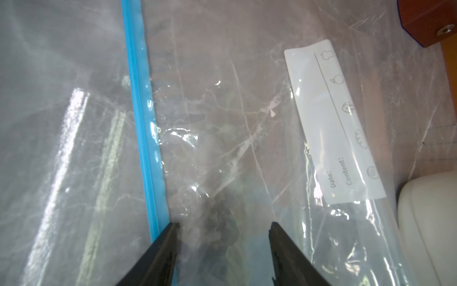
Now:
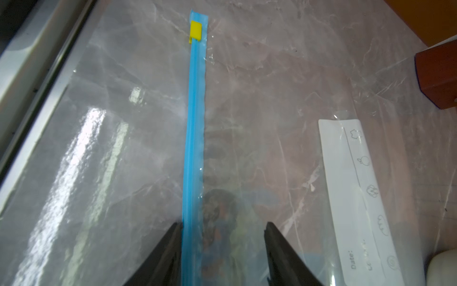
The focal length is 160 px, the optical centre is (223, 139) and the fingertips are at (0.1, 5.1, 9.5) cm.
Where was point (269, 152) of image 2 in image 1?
[220, 75]
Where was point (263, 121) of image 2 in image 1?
[213, 44]
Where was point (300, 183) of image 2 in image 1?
[258, 108]
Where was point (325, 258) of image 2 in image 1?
[287, 179]
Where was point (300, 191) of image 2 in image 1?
[258, 115]
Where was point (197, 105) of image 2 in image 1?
[133, 16]
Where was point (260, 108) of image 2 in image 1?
[208, 30]
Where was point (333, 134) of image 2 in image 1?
[302, 60]
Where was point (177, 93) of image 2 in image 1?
[102, 6]
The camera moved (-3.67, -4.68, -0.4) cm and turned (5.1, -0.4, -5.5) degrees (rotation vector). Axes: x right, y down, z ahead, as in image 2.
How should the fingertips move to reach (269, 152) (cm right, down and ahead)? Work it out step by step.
In image 1: (220, 75)
Lens distortion: small, but non-square pixels can throw off triangulation
Depth ≈ 13.8 cm
Right of the camera = (x − centre x) × depth / focal length = (269 − 223) × 13.8 / 160 = 4.0 cm
Down from the camera = (y − centre y) × depth / focal length = (152 − 139) × 13.8 / 160 = 1.1 cm
Offset = (right, down, depth) − fingertips = (4.0, 1.1, 13.8) − (0.1, 5.1, 9.5) = (3.9, -4.0, 4.3) cm
Between the fingers? no
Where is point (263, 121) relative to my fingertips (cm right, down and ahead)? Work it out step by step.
In image 1: (213, 44)
Lens distortion: small, but non-square pixels can throw off triangulation
Depth ≈ 14.2 cm
Right of the camera = (x − centre x) × depth / focal length = (263 − 223) × 14.2 / 160 = 3.5 cm
Down from the camera = (y − centre y) × depth / focal length = (121 − 139) × 14.2 / 160 = -1.6 cm
Offset = (right, down, depth) − fingertips = (3.5, -1.6, 14.2) − (0.1, 5.1, 9.5) = (3.4, -6.7, 4.7) cm
Between the fingers? no
